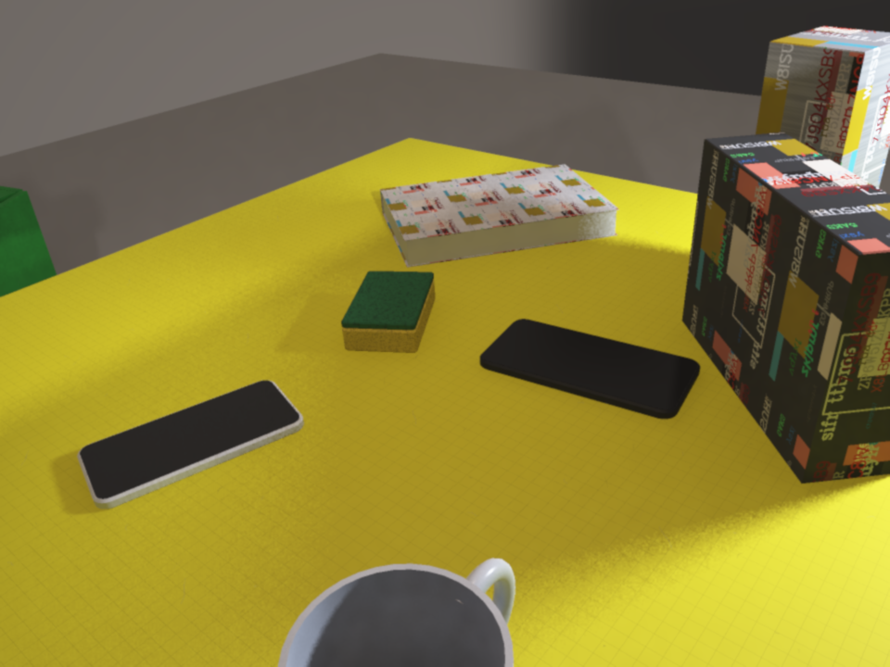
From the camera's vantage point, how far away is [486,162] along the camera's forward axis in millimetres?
1013

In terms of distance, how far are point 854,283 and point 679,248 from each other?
1.209ft

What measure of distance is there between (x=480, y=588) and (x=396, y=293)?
1.179 feet

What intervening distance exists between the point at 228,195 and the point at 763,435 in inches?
135.27

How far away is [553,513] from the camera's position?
0.45 m

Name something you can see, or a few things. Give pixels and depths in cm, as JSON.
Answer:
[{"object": "box", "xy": [795, 300], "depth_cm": 44.7}, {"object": "phone", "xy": [593, 367], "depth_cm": 56.8}]

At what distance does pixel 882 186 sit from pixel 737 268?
3.28m

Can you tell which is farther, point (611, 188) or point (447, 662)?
point (611, 188)

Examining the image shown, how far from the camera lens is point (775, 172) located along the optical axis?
48.5 centimetres

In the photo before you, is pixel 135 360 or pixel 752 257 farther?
pixel 135 360

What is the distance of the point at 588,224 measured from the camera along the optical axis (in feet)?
2.55

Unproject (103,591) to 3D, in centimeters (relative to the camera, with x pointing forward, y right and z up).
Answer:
(42.0, -18.9, -14.3)

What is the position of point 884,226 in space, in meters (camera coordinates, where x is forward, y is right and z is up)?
(0.407, 0.237, 0.058)

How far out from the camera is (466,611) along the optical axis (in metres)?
0.32

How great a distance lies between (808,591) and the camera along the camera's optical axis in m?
0.39

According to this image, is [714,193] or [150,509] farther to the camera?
[714,193]

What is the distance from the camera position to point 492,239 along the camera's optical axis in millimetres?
759

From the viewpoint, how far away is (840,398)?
16.89 inches
